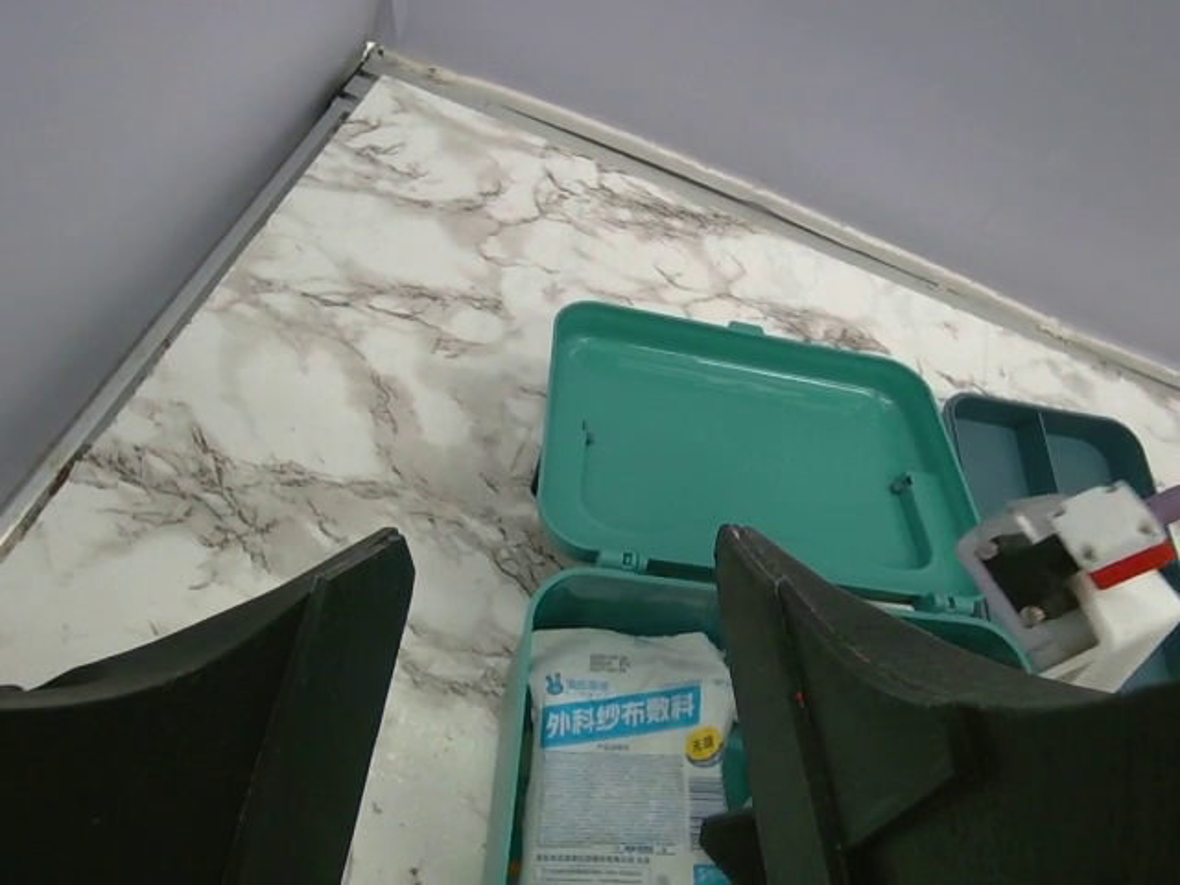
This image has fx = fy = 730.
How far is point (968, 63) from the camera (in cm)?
45.8
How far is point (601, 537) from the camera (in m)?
0.306
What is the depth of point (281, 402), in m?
0.417
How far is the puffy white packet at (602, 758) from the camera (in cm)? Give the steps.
Actual size ≈ 7.9 cm
Edges: (531, 755), (719, 763)
Apparent size = sqrt((719 - 531)^2 + (763 - 755)^2) = 188 px
Distance from the camera = focal length * actual size / apparent size = 730 * 7.9 / 188 = 30.7 cm
